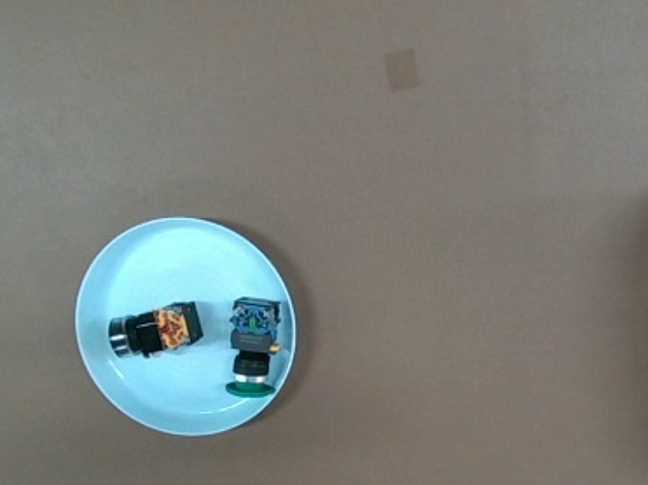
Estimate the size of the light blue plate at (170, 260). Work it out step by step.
Actual size ≈ 18.2 cm
Edge pixels: (75, 327), (294, 327)
Size in the image = 294 - 75 = 219 px
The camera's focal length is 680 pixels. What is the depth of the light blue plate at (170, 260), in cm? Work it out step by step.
Distance = focal length × actual size / size in the image = 680 × 18.2 / 219 = 56.5 cm
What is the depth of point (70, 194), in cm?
56.0
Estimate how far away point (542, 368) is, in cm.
56.7
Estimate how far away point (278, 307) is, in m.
0.56
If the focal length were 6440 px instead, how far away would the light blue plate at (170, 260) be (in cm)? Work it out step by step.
Distance = focal length × actual size / size in the image = 6440 × 18.2 / 219 = 535.2 cm
